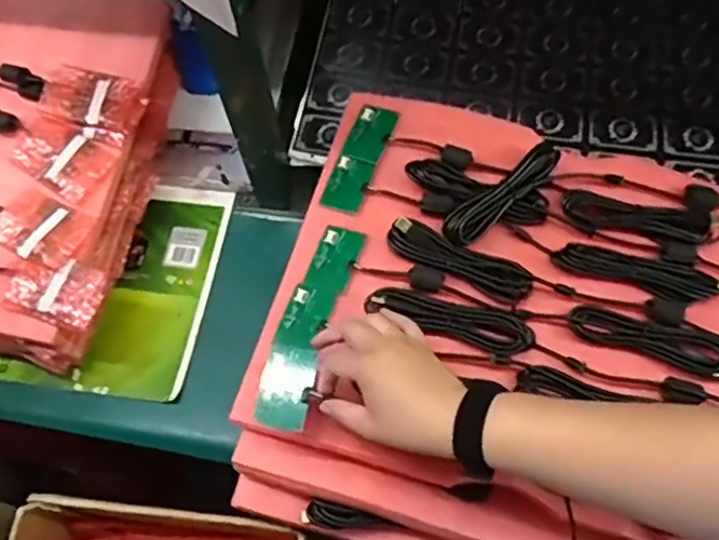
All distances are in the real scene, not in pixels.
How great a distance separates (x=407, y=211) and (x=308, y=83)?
31.9 centimetres

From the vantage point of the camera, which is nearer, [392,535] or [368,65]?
[392,535]

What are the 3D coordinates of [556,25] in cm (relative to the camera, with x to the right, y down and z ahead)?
(27.7, -34.4, 91.3)

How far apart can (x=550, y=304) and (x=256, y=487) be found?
1.090 feet

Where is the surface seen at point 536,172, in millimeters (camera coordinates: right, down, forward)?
(177, -98, 650)

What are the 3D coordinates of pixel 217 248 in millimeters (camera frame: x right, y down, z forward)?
(-179, -27, 819)

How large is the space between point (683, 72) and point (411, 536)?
0.702 metres

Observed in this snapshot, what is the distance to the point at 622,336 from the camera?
0.601 m

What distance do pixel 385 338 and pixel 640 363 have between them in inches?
9.82

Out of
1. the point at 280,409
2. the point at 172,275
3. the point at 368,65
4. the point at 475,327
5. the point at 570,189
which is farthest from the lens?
the point at 368,65

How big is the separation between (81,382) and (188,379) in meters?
0.121

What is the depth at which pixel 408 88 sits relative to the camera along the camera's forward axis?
2.959 ft

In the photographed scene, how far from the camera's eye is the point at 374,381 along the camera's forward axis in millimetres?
497

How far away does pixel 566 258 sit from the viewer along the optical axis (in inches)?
24.93

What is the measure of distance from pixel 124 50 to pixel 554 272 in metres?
0.558

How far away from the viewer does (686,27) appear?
0.907 m

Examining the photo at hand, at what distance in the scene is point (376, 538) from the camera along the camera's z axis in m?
0.609

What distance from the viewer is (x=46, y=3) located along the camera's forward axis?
77.6 centimetres

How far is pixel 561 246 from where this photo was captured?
0.655m

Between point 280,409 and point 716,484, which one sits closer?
point 716,484

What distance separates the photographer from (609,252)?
643 millimetres

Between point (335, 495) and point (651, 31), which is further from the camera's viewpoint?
point (651, 31)

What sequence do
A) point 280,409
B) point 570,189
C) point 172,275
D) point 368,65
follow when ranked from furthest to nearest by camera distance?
point 368,65 > point 172,275 > point 570,189 > point 280,409
